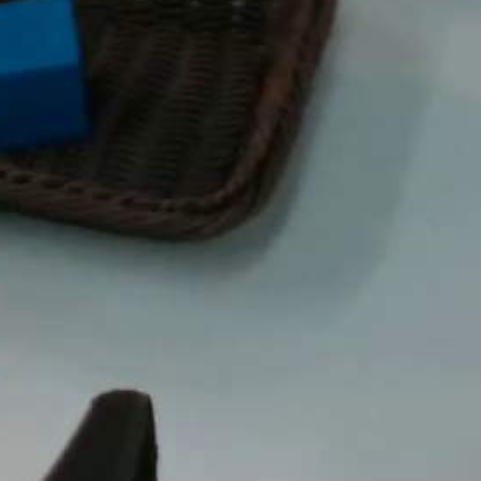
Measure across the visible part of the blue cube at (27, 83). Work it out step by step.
Real size ~ 7.0 cm
Endpoints: (17, 1), (36, 146)
Size in pixels = sqrt((36 - 17)**2 + (146 - 1)**2) = 146 px
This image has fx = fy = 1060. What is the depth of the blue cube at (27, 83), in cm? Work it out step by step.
Distance = focal length * real size / size in pixels = 1060 * 7.0 / 146 = 50.8 cm
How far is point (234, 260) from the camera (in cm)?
48.0
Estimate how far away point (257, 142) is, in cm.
44.5
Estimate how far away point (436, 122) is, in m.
0.529
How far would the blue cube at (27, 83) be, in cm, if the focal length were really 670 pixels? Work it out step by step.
Distance = focal length * real size / size in pixels = 670 * 7.0 / 146 = 32.1 cm
